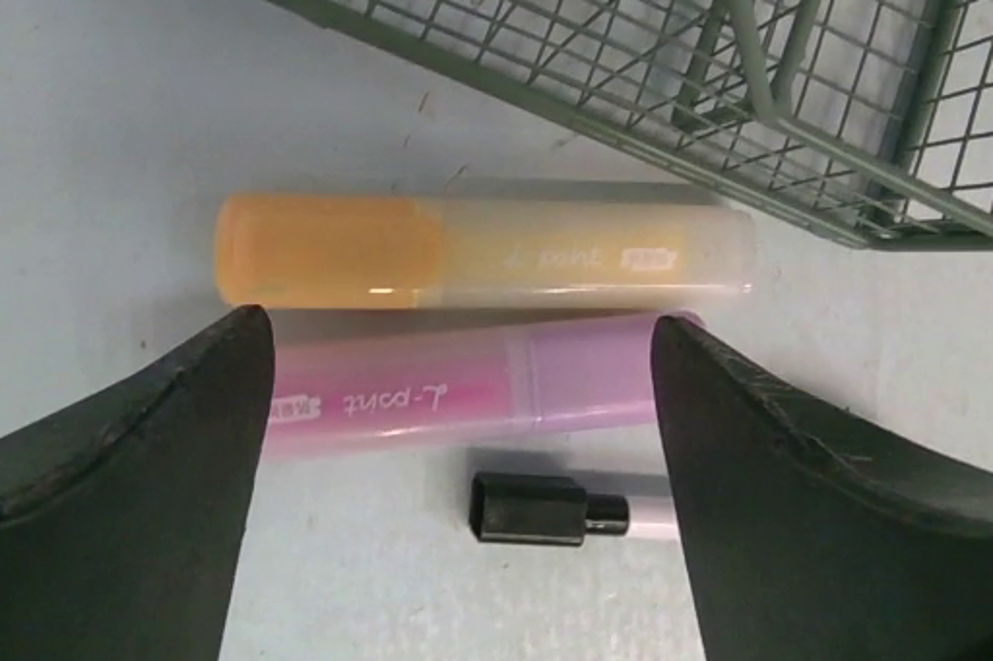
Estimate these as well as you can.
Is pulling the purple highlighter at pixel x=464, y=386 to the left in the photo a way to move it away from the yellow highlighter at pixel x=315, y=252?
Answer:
no
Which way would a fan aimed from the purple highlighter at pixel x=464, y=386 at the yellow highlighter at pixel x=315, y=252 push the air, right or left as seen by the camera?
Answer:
left
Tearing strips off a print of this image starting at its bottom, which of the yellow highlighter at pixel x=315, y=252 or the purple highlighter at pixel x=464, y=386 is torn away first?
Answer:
the purple highlighter
